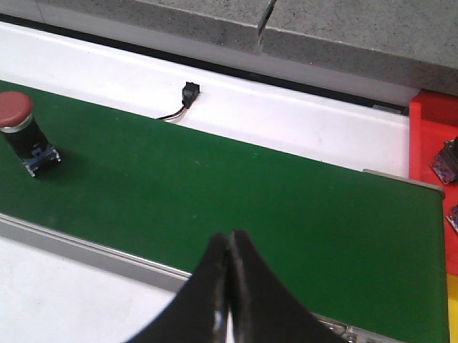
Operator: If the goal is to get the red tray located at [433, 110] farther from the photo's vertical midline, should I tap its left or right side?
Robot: left
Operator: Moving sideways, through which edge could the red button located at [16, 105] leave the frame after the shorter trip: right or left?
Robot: left
